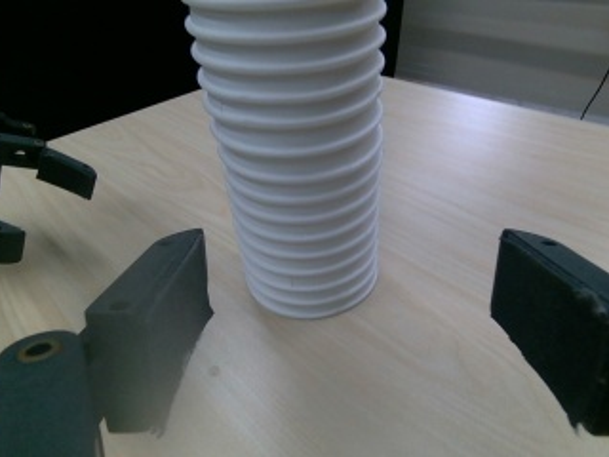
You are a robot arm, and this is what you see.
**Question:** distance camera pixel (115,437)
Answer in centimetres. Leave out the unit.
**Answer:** 19.8

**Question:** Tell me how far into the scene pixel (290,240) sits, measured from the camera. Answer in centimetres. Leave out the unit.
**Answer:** 21.0

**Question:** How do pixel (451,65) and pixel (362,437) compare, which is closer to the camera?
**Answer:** pixel (362,437)

